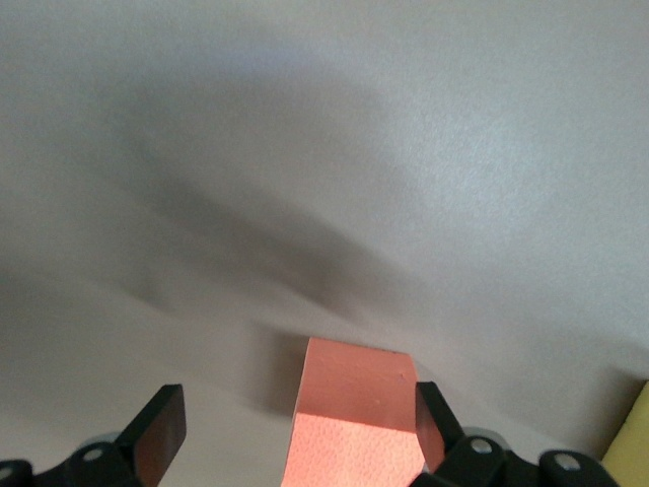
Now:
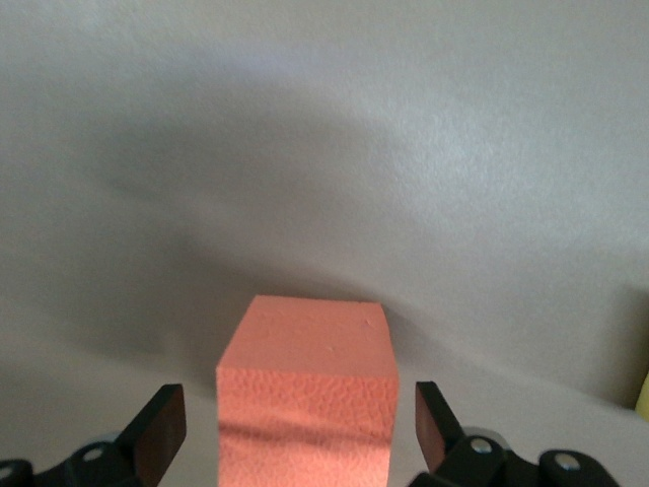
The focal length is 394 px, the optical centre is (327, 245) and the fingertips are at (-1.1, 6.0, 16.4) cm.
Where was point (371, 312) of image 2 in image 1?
[405, 366]
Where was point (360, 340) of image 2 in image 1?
[397, 394]
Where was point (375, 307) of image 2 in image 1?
[407, 360]
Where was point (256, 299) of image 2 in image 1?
[311, 342]
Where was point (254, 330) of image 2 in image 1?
[317, 376]
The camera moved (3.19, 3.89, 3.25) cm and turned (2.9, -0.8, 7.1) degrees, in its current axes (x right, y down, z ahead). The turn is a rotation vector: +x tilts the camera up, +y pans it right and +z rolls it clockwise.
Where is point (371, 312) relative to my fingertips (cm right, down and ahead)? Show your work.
Match in image 1: (405, 366)
Lens distortion: small
Without the rotation = (405, 366) rotated by (-2.9, 0.8, -7.1) degrees = (428, 377)
Shift in y = 377 - 312 = 65 px
Pixels from centre = 377 - 245 = 132 px
Depth = (focal length · move down - pixels from centre · move ahead) / shift = (394 · 3.89 - 132 · 3.25) / 65 = (1532.66 - 429) / 65 = 1103.66 / 65 = 17.0 cm
Right of the camera = (x - centre x) · depth / focal length = (371 - 327) · 17.0 / 394 = 1.9 cm
Down from the camera = (y - centre y) · depth / focal length = (312 - 245) · 17.0 / 394 = 2.9 cm
Offset = (right, down, depth) - fingertips = (1.9, 2.9, 17.0) - (-1.1, 6.0, 16.4) = (3.0, -3.1, 0.6) cm
Between the fingers? no
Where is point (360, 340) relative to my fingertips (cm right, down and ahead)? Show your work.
Match in image 1: (397, 394)
Lens distortion: small
Without the rotation = (397, 394) rotated by (-2.9, 0.8, -7.1) degrees = (424, 407)
Shift in y = 407 - 340 = 67 px
Pixels from centre = 407 - 245 = 162 px
Depth = (focal length · move down - pixels from centre · move ahead) / shift = (394 · 3.89 - 162 · 3.25) / 67 = (1532.66 - 526.5) / 67 = 1006.16 / 67 = 15.0 cm
Right of the camera = (x - centre x) · depth / focal length = (360 - 327) · 15.0 / 394 = 1.3 cm
Down from the camera = (y - centre y) · depth / focal length = (340 - 245) · 15.0 / 394 = 3.6 cm
Offset = (right, down, depth) - fingertips = (1.3, 3.6, 15.0) - (-1.1, 6.0, 16.4) = (2.4, -2.4, -1.4) cm
Between the fingers? no
